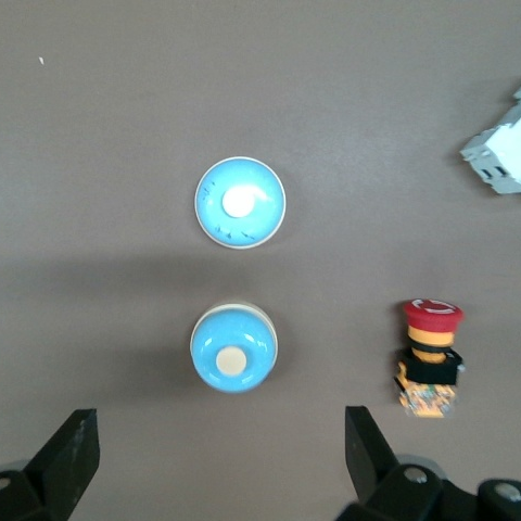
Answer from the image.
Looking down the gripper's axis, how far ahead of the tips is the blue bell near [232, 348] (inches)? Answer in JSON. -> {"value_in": 4.5}
